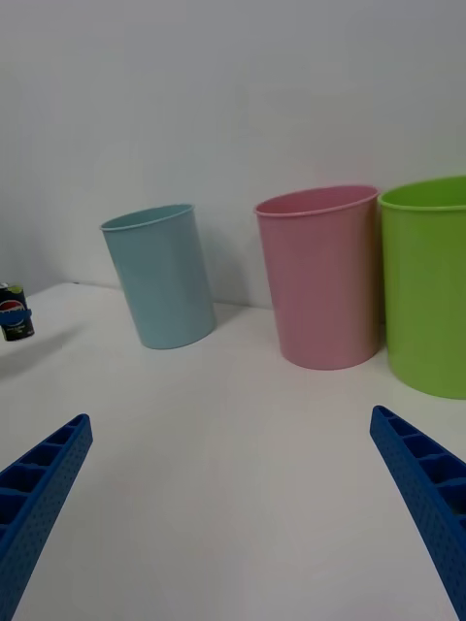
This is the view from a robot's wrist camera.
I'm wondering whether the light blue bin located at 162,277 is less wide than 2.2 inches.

No.

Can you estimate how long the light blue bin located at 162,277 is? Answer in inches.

10 inches or so.

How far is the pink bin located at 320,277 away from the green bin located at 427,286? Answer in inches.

~5 inches

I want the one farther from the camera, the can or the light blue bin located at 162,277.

The more distant is the can.

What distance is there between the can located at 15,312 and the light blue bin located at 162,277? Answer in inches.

I'd say 12 inches.

